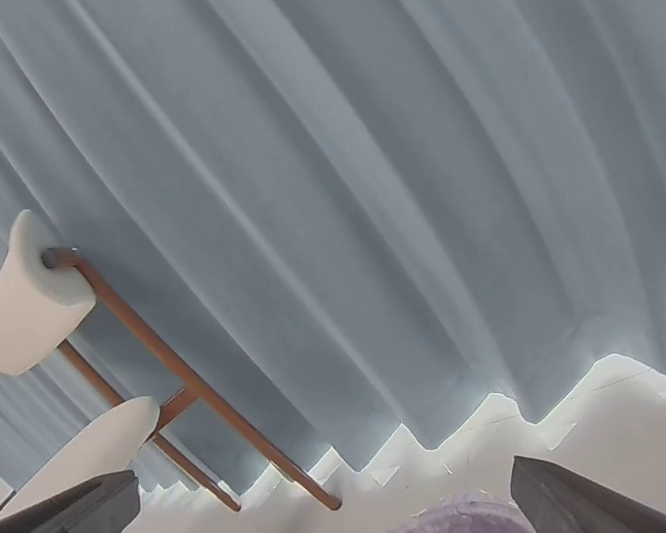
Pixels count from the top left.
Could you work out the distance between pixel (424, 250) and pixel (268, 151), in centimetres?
26.9 centimetres
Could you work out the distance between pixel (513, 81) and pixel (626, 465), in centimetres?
55.8 centimetres
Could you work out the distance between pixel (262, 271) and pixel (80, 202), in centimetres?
41.0 centimetres
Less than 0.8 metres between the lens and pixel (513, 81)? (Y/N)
Y
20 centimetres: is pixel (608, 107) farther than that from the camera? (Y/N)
Y
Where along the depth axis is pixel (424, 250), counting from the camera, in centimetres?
53.8 centimetres
